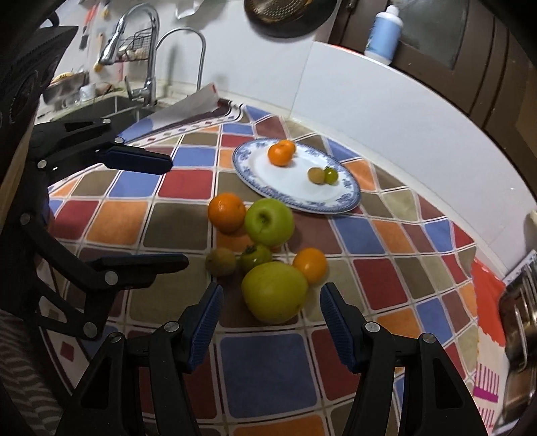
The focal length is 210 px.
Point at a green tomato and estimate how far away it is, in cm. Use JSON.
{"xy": [256, 255], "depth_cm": 17.8}
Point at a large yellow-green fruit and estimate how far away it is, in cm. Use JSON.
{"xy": [275, 289], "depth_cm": 13.9}
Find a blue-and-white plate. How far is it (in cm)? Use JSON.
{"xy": [288, 183], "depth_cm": 30.6}
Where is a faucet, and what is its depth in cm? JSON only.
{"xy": [148, 93], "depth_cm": 48.8}
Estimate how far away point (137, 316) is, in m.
0.134
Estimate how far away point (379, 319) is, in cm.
18.5
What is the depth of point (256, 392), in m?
0.120
